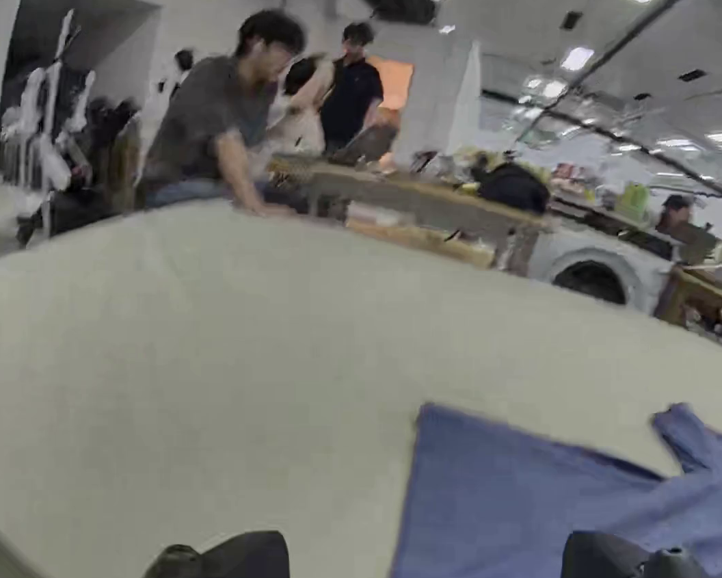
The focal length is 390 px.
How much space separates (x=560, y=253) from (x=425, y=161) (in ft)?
2.099

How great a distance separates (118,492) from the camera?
21.4cm

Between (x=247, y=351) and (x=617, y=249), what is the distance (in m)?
1.427

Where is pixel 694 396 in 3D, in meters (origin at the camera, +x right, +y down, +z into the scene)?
(0.629, 0.179, 0.533)

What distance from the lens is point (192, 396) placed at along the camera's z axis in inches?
12.90

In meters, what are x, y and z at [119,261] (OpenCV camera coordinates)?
(-0.409, -0.061, 0.591)

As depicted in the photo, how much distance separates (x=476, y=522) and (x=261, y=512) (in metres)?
0.157

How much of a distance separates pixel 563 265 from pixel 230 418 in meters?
1.411

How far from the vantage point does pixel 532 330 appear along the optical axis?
661 millimetres

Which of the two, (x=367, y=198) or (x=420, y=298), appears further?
(x=367, y=198)

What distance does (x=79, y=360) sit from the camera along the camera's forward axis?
336 mm

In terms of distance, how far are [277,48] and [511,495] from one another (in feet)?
4.852

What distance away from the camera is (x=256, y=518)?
22.3 centimetres

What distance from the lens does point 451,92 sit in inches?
223.17

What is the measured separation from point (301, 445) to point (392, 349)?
0.210 m

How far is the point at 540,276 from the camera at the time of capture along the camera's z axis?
1423 mm

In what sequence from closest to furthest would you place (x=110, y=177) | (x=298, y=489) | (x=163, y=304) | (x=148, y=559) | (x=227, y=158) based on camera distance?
1. (x=148, y=559)
2. (x=298, y=489)
3. (x=163, y=304)
4. (x=227, y=158)
5. (x=110, y=177)

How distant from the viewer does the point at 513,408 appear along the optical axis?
39.8 centimetres

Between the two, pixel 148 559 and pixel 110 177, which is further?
pixel 110 177

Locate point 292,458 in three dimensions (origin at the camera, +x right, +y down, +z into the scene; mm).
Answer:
(-56, 129, 282)

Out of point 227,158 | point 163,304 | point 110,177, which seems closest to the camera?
point 163,304

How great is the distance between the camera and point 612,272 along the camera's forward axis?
4.393 feet

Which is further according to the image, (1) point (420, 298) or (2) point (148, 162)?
(2) point (148, 162)
